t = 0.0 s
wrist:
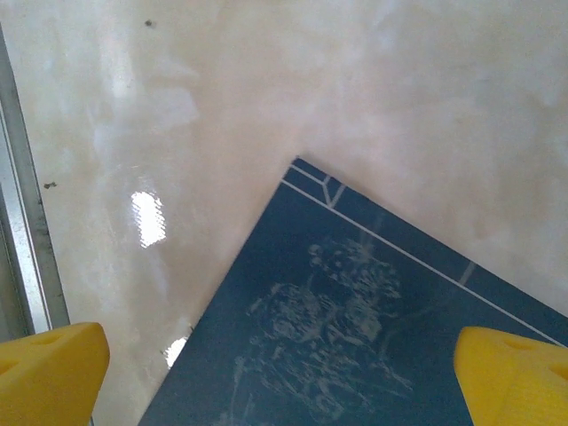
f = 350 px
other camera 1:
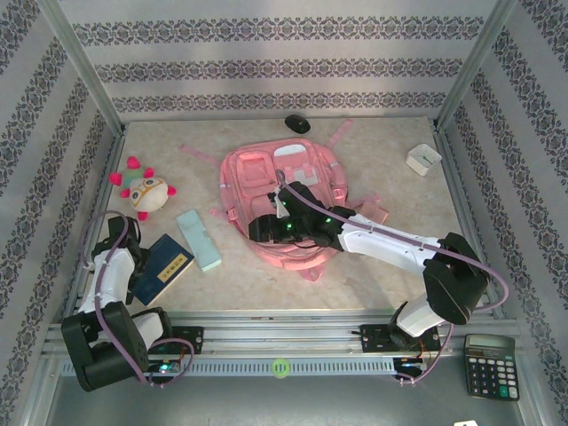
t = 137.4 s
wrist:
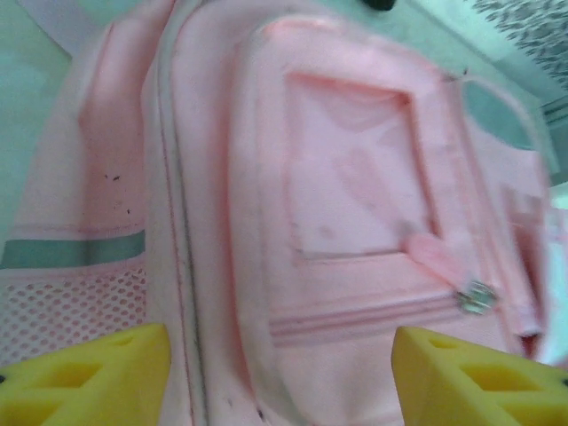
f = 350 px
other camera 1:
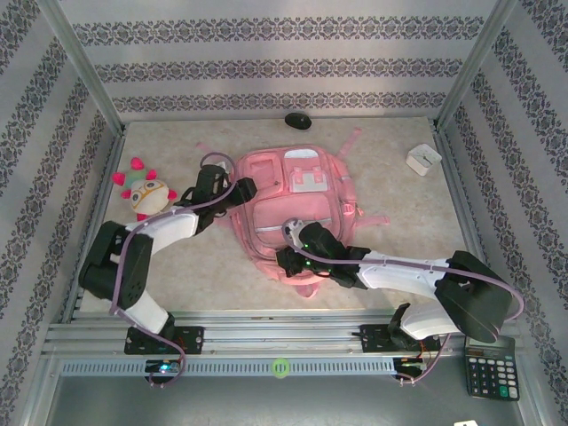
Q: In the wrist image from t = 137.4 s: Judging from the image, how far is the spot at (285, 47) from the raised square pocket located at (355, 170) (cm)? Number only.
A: 5.9
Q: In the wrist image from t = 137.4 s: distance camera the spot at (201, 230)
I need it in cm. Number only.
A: 11.8
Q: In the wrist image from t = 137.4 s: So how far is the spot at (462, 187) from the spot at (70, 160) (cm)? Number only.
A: 18.9
